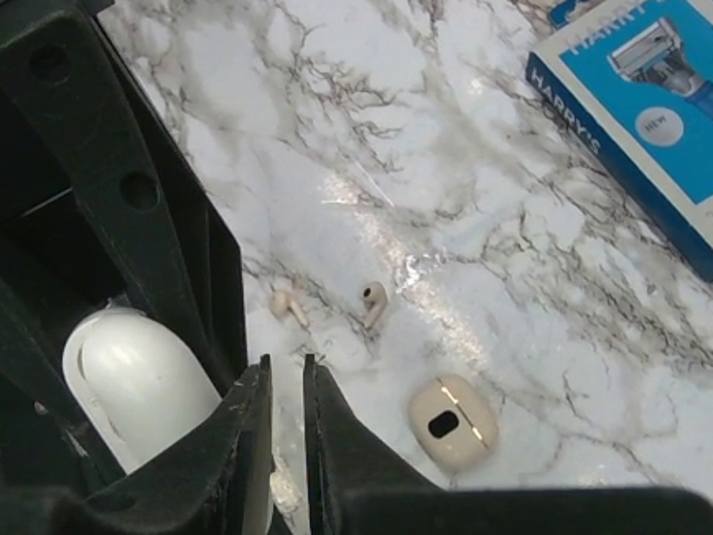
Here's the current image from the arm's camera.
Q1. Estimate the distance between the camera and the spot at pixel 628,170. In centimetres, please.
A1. 42 centimetres

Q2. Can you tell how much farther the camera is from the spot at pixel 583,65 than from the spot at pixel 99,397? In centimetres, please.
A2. 30 centimetres

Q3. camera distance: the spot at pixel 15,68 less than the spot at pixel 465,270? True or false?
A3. true

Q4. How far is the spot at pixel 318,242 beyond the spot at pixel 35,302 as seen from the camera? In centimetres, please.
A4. 30 centimetres

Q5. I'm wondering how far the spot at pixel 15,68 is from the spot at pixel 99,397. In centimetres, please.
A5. 7 centimetres

